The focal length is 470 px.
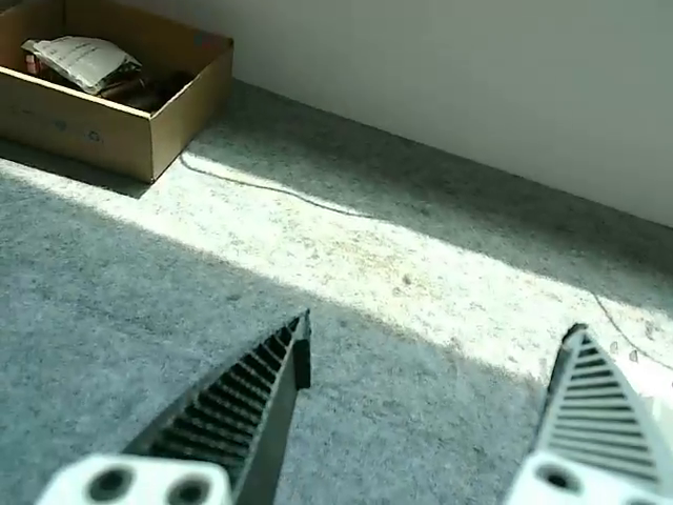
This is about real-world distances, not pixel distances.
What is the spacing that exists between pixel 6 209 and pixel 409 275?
24.5 cm

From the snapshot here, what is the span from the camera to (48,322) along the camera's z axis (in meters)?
0.230

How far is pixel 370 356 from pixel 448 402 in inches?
1.84

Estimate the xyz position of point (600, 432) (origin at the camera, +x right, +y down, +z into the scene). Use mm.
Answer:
(46, 31, 83)

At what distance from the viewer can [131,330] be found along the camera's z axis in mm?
237

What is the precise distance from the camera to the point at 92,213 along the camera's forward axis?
288 millimetres

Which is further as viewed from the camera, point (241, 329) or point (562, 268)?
point (562, 268)

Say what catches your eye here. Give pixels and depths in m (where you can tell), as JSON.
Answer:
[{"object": "thin cable", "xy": [274, 189]}, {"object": "cardboard box", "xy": [146, 116], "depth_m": 0.288}]

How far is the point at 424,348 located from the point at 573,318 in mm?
121

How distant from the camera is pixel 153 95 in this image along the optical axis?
38.0cm

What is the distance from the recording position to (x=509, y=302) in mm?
318

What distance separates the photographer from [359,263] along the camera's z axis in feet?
1.023

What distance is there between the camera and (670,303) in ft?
1.182

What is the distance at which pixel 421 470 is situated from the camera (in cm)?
22.0

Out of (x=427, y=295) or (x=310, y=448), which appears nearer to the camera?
(x=310, y=448)

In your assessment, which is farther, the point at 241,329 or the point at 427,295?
the point at 427,295

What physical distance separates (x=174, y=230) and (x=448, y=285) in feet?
0.591

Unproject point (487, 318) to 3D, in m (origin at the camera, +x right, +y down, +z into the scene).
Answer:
(0.096, 0.041, 0.303)
